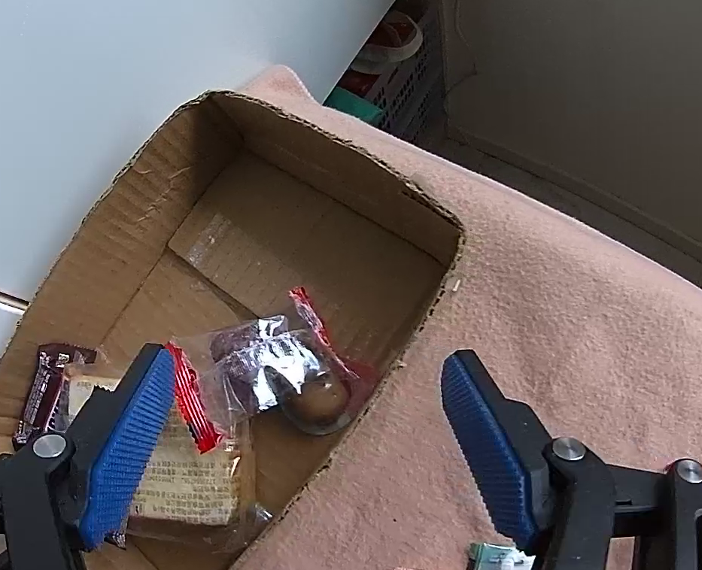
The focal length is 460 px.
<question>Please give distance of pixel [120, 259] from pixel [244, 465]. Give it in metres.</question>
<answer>about 0.137 meters</answer>
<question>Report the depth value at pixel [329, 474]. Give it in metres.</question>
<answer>about 0.224 meters</answer>
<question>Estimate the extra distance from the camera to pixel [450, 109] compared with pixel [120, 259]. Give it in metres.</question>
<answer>about 0.631 meters</answer>
